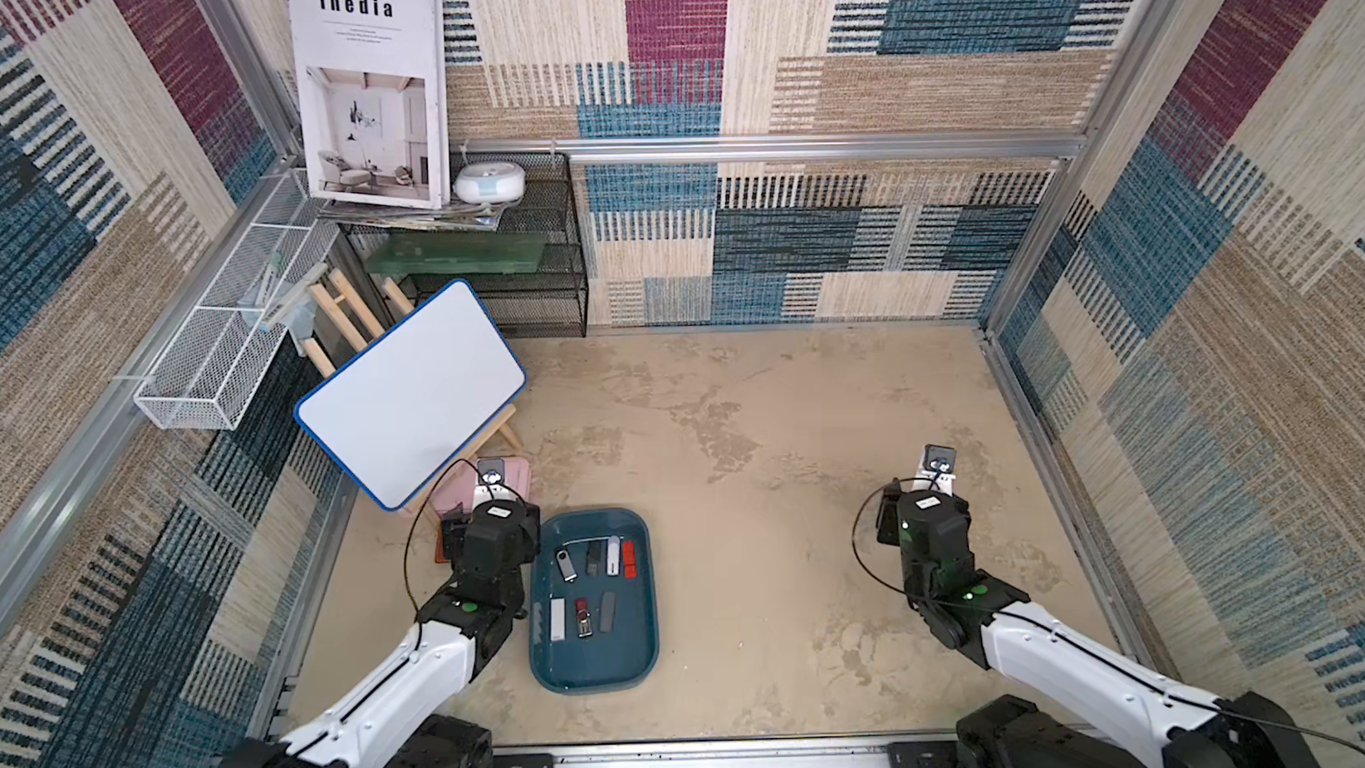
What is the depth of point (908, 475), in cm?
102.6
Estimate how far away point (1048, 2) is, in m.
0.826
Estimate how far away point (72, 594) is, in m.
0.601
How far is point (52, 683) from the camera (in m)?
0.580
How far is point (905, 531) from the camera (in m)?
0.676
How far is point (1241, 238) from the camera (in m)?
0.725
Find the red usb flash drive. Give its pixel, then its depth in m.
(631, 570), 0.910 m
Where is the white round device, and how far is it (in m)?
(482, 181), 0.884 m
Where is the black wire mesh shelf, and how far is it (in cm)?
(529, 278), 117.1 cm
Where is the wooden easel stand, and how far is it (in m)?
(348, 330), 0.825 m
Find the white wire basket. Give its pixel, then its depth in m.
(202, 382), 0.709 m
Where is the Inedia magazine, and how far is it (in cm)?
(370, 61), 77.7 cm
